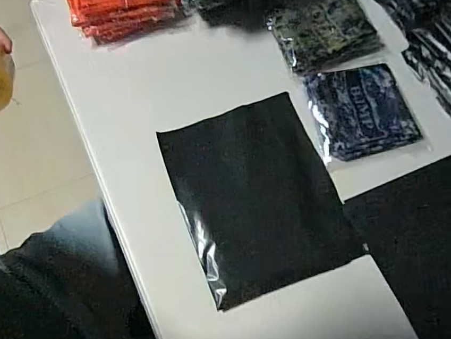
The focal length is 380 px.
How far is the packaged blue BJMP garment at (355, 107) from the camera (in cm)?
50.1
